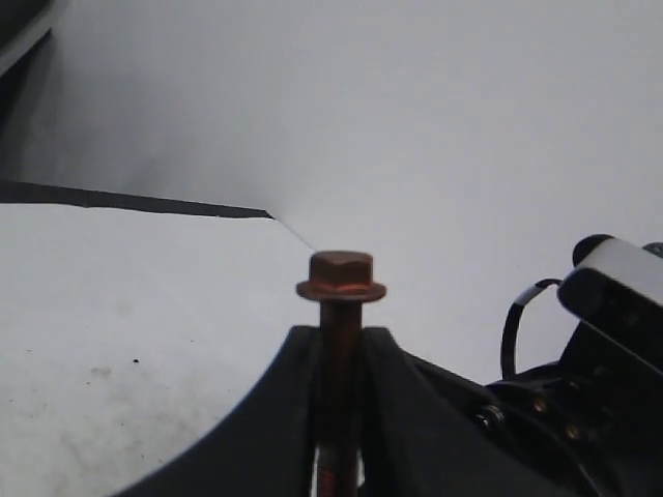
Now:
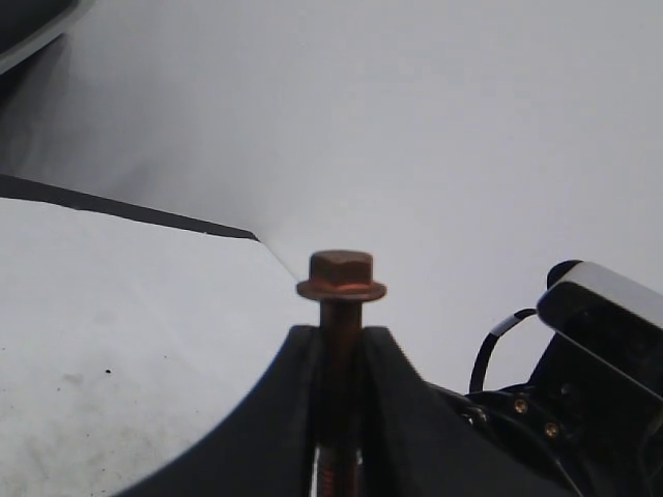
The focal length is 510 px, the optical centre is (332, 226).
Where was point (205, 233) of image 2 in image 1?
[218, 216]
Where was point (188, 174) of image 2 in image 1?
[194, 160]
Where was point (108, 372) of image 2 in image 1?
[136, 361]
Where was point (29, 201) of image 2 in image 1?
[38, 203]
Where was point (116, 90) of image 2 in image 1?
[113, 84]
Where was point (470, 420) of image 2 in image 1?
moved
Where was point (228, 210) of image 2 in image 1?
[239, 191]
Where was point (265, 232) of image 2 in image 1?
[278, 208]
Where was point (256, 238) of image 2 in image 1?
[270, 216]
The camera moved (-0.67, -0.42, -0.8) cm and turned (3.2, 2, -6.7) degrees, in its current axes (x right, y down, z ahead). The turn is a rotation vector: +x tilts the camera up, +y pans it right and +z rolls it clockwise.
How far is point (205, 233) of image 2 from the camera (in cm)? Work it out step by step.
Same point in image 1: (218, 216)
Lens distortion: small
Without the rotation = (218, 216) rotated by (-3.2, -2, 6.7) degrees = (200, 230)
Shift in x = 200 − 205 = -5 px, too small to triangulate
Depth ≈ 77.5 cm
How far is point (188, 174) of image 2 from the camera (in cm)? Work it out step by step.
Same point in image 1: (194, 160)
Lens distortion: small
Without the rotation = (194, 160) rotated by (-3.2, -2, 6.7) degrees = (183, 172)
Shift in x = 183 − 188 = -5 px, too small to triangulate
Depth ≈ 104.5 cm
